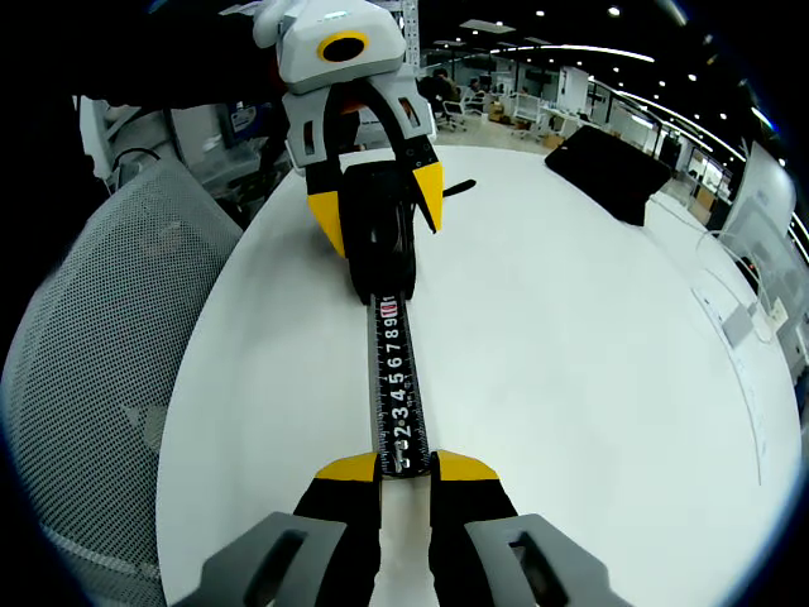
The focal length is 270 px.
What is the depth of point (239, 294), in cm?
20.5
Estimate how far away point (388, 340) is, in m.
0.157
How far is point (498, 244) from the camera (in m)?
0.222
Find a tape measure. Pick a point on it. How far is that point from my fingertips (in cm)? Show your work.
Where the fingertips would meet: pixel (415, 443), depth: about 12.5 cm
Tape measure: pixel (402, 448), depth: about 11.4 cm
Forward = object depth - fingertip depth = 11.4 - 12.5 = -1.1 cm
Right of the fingertips: about -0.6 cm
Down from the fingertips: about -0.3 cm
Distance = sqrt(forward^2 + right^2 + down^2) = sqrt((-1.1)^2 + (-0.6)^2 + (-0.3)^2) = 1.3 cm
